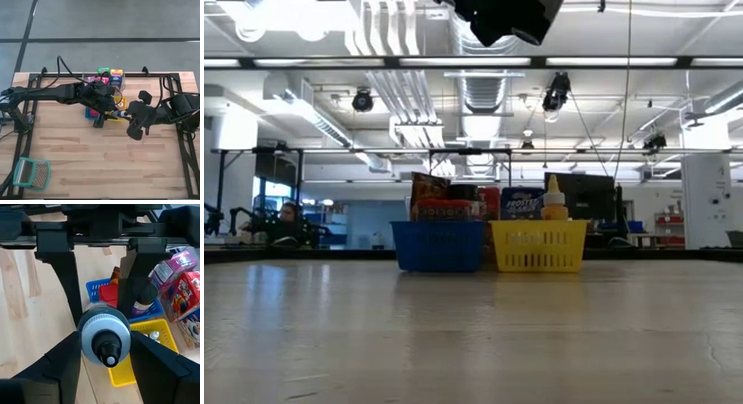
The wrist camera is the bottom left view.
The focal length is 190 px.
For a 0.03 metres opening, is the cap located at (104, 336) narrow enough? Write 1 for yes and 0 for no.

1

